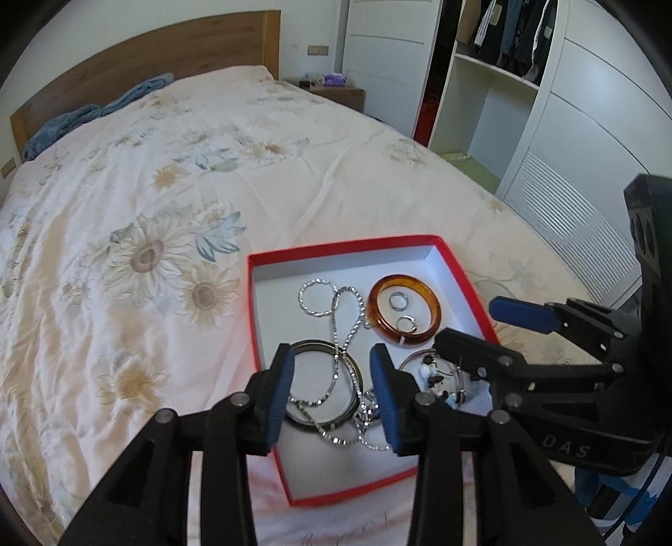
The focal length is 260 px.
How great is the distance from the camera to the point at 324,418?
0.594 ft

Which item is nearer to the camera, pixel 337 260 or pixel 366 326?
pixel 366 326

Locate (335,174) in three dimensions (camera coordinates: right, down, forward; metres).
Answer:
(0.005, -0.163, 0.363)

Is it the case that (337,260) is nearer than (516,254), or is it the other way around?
(337,260)

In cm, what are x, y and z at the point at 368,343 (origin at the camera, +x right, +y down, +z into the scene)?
(3.2, 5.4, 22.6)

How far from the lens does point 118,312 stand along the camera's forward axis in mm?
206

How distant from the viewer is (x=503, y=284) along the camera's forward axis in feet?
0.875

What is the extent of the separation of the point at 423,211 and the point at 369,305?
173mm

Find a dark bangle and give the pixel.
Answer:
(303, 424)

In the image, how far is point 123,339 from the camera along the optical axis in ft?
0.633

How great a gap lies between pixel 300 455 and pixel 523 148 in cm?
126.3

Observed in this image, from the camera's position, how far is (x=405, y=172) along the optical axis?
15.06 inches

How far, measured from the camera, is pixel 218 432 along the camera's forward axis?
0.199 ft

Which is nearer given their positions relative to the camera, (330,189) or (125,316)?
(125,316)

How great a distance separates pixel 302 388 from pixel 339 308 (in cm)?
8.4

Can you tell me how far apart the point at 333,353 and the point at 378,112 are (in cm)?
169.3

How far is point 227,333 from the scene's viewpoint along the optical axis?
0.214 m

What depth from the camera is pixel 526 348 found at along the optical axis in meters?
0.221
